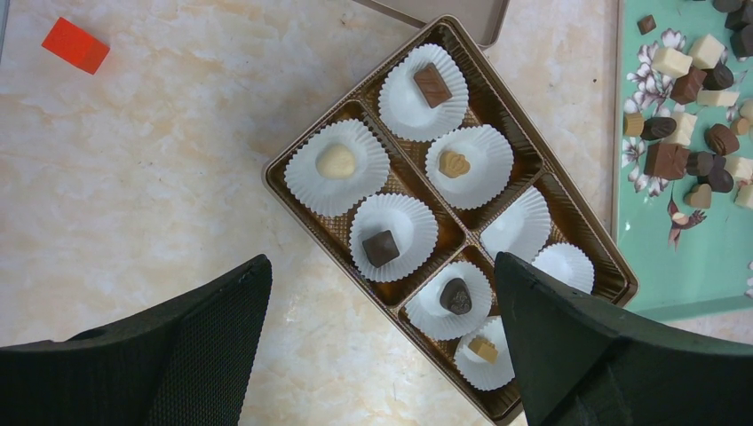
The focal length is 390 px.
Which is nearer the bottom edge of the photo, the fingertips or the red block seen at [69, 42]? the fingertips
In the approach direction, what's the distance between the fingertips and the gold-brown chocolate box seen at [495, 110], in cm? 20.8 cm
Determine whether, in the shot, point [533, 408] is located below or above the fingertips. below
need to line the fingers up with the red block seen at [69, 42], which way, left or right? left
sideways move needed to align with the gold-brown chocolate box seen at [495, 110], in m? 0.099 m to the right
